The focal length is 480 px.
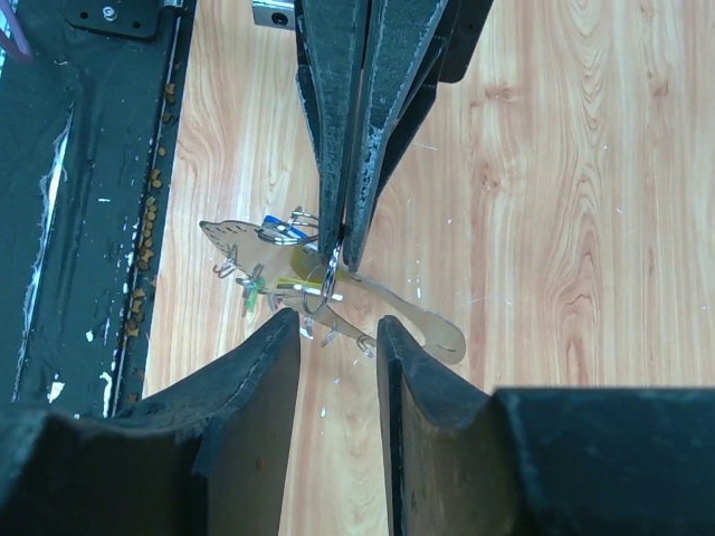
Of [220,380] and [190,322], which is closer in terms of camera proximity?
[220,380]

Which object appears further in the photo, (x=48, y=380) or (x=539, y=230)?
(x=539, y=230)

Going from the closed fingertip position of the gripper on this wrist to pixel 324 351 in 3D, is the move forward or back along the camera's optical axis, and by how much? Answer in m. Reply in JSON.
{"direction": "forward", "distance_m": 0.237}

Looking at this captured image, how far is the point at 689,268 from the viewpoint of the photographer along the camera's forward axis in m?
0.47

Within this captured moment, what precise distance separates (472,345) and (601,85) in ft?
0.97

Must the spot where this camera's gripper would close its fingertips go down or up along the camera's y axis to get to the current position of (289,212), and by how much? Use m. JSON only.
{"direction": "up", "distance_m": 0.063}

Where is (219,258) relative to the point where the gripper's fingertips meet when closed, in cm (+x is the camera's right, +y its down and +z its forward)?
(-10.4, -2.5, 23.2)

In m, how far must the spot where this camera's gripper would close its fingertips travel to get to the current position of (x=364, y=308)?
0.25

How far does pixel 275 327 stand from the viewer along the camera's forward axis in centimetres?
12.5

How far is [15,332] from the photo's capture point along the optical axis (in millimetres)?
343

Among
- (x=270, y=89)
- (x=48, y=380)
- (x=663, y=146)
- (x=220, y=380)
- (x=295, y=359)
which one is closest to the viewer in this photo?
(x=220, y=380)

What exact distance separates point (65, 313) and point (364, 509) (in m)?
0.27

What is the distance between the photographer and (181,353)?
36.6cm

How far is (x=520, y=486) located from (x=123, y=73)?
44.4cm

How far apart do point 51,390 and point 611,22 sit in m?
0.61

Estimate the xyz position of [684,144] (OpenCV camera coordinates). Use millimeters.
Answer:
(334, -126, 485)

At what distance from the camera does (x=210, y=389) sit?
0.09m

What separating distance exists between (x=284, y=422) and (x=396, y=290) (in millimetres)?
290

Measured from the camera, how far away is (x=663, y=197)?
0.47m

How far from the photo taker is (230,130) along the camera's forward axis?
39.9 cm

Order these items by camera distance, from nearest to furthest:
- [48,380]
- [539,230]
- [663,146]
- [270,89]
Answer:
[48,380], [270,89], [539,230], [663,146]

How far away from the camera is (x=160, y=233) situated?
379mm

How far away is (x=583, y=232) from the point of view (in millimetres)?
448

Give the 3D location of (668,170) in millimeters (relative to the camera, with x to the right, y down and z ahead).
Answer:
(312, -98, 477)

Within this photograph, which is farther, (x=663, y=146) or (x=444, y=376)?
(x=663, y=146)

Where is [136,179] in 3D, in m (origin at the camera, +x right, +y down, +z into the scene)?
(-0.176, -0.071, 0.379)

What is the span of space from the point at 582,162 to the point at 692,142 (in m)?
0.13
